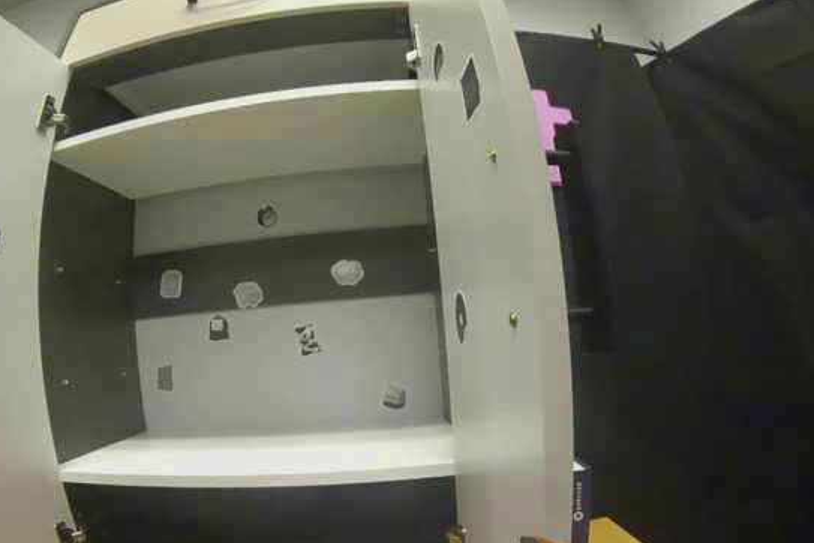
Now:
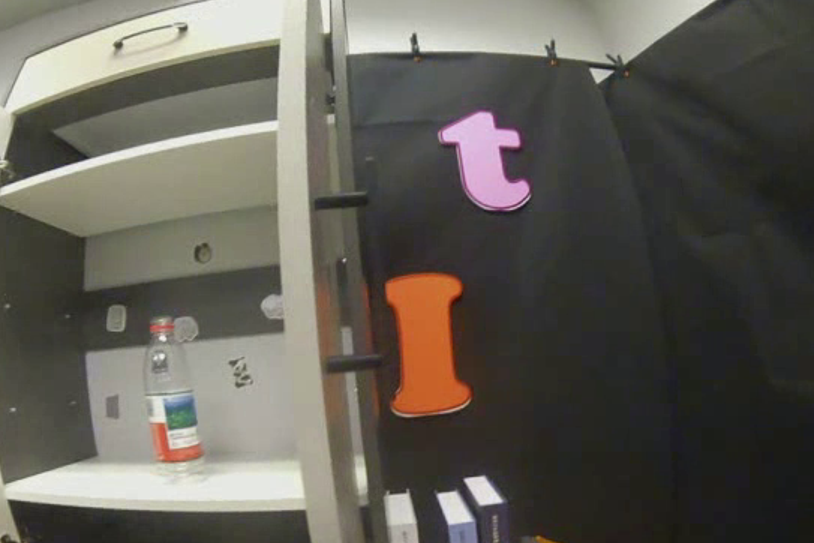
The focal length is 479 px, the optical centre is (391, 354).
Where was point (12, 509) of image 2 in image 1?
[67, 491]
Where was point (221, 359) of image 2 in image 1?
[286, 326]
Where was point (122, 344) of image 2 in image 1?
[176, 311]
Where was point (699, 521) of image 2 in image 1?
[735, 493]
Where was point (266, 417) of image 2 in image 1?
[336, 387]
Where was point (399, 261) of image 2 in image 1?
hidden
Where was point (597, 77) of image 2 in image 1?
[641, 62]
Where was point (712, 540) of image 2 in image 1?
[748, 512]
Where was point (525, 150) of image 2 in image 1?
[576, 129]
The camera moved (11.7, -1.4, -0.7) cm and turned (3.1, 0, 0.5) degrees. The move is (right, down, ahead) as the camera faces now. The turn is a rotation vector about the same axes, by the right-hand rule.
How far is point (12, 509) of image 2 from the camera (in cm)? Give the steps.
Same point in image 1: (67, 491)
Lens distortion: too large to triangulate
Depth by eye ≈ 48.4 cm
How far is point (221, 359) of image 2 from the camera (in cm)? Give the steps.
Same point in image 1: (286, 326)
Lens distortion: too large to triangulate
Depth by eye ≈ 77.8 cm
